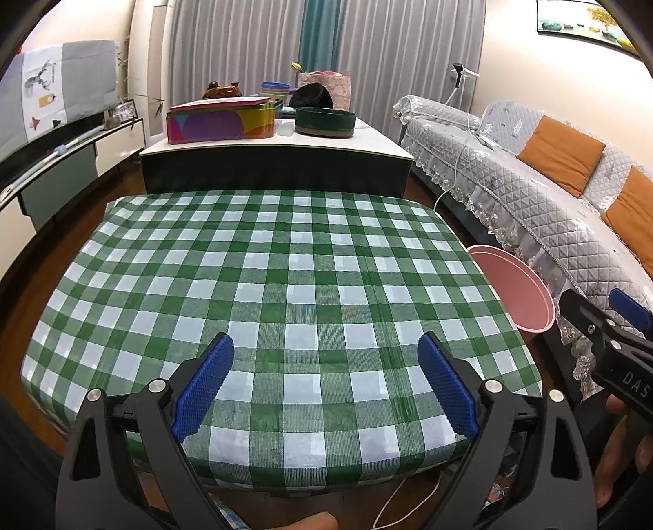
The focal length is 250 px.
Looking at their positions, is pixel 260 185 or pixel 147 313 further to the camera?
pixel 260 185

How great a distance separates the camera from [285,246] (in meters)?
0.352

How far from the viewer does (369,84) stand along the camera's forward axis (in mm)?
1815

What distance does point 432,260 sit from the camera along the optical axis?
0.367 metres

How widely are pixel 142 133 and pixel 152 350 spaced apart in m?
1.924

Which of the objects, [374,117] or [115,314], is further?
[374,117]

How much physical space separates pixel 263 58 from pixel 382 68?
3.465 ft

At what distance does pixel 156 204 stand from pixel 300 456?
498 millimetres

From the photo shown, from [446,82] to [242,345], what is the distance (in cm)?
268.9

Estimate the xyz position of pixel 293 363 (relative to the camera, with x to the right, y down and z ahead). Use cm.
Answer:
(-3.1, 9.1, 22.0)

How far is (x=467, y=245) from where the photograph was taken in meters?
1.022

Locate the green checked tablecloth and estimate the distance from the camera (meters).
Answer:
(286,285), 0.296 meters

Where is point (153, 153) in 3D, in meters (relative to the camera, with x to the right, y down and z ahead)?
(-0.363, -0.236, 0.396)

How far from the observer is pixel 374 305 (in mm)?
286

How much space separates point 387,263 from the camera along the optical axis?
0.348 meters

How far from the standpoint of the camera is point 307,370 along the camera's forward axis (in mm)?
216

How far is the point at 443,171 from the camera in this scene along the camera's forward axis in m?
1.163

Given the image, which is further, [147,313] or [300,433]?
[147,313]
